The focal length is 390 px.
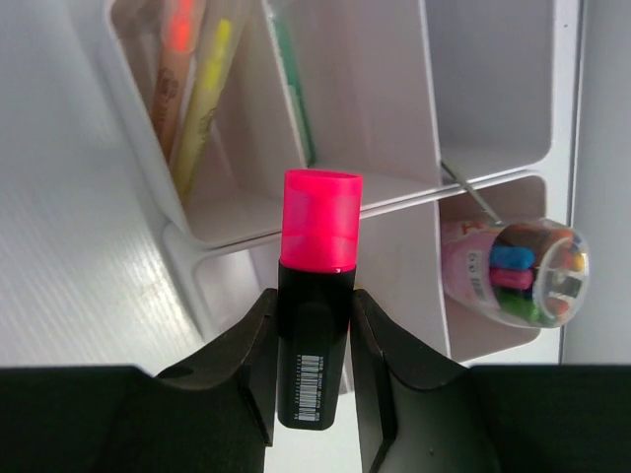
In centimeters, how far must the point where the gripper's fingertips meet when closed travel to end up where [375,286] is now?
8.9

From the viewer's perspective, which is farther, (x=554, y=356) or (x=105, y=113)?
(x=554, y=356)

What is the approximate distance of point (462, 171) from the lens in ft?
0.558

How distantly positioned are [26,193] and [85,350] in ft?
0.288

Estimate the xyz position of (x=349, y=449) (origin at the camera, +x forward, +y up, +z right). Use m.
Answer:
(0.067, -0.036, 0.005)

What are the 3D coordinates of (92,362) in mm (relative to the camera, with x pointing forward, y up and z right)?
(213, -67, -128)

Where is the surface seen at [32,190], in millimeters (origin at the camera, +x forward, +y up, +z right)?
(180, 24, -137)

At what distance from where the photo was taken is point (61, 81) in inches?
6.94

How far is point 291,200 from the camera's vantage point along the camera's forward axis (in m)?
0.120

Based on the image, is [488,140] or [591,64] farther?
[591,64]

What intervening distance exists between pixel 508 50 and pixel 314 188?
0.114 metres

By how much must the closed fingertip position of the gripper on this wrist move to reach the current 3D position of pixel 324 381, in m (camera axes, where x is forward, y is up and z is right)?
(-0.021, -0.025, 0.004)

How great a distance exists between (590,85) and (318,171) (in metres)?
0.506

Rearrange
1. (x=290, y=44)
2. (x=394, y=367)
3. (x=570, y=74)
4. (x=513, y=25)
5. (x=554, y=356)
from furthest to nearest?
(x=554, y=356) → (x=570, y=74) → (x=290, y=44) → (x=513, y=25) → (x=394, y=367)

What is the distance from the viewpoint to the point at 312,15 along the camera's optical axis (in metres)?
0.191

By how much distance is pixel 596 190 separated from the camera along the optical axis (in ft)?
1.658

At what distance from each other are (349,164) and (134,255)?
0.128 meters

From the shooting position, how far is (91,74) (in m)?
0.181

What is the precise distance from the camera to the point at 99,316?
21.0cm

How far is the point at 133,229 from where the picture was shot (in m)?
0.208

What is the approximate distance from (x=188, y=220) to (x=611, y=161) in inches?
20.56

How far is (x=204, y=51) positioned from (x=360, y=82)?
0.235 feet

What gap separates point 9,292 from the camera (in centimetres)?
18.5

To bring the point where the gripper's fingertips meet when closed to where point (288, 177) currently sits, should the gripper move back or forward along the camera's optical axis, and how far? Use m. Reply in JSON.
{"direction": "back", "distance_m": 0.029}

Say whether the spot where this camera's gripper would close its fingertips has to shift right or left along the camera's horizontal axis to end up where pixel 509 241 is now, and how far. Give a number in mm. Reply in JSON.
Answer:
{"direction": "right", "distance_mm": 78}

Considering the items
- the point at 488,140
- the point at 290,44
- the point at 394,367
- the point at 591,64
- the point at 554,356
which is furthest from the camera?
the point at 554,356

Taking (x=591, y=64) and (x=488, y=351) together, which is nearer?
(x=488, y=351)
